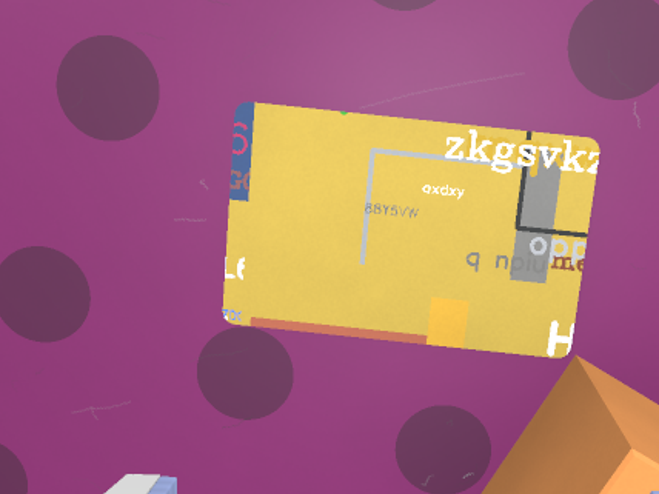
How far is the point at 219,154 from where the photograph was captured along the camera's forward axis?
0.657 ft

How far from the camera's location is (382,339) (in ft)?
0.663

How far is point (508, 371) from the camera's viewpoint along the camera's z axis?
0.200 m

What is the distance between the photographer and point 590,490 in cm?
14.7

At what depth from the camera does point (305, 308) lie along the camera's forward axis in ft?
0.666

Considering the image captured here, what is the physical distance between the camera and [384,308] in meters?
0.201

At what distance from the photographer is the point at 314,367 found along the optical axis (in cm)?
20.6

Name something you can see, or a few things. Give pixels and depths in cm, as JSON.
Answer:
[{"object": "card", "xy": [407, 230], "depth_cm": 19.7}]

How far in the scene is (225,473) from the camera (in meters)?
0.214
